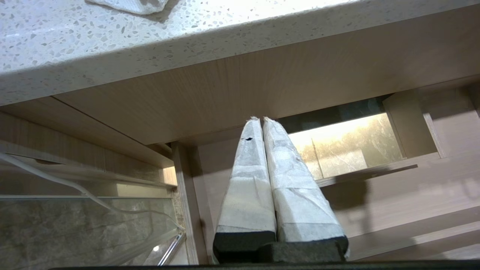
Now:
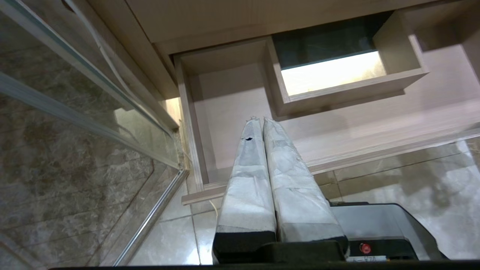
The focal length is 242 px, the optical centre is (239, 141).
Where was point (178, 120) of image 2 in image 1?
[176, 183]
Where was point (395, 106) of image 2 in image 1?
[407, 181]
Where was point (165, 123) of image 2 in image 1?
[163, 189]
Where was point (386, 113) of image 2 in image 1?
[397, 189]
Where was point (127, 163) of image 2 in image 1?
[123, 225]
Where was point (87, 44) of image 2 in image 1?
[72, 175]
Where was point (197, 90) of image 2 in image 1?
[196, 164]
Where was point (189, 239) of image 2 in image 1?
out of view
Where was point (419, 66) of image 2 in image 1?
[435, 150]
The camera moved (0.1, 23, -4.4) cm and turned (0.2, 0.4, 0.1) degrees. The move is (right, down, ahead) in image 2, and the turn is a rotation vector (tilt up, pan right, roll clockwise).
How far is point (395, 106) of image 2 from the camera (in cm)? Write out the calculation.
In image 1: (407, 181)
Lens distortion: small
Corrected for the turn = (407, 181) rotated by (-0.2, -0.4, -0.1) degrees = (405, 181)
Shift in y = 181 - 106 = 75 px
Pixels from centre = 181 - 141 = 40 px
Depth = (focal length * move down - pixels from centre * move ahead) / shift = (242 * 23 - 40 * (-4.4)) / 75 = (5566 - (-176)) / 75 = 5742 / 75 = 76.6 cm
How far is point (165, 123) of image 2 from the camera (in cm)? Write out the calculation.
In image 1: (163, 189)
Lens distortion: small
Corrected for the turn = (163, 189) rotated by (-0.2, -0.4, -0.1) degrees = (161, 190)
Shift in y = 190 - 123 = 67 px
Pixels from centre = 190 - 141 = 49 px
Depth = (focal length * move down - pixels from centre * move ahead) / shift = (242 * 23 - 49 * (-4.4)) / 67 = (5566 - (-215.6)) / 67 = 5781.6 / 67 = 86.3 cm
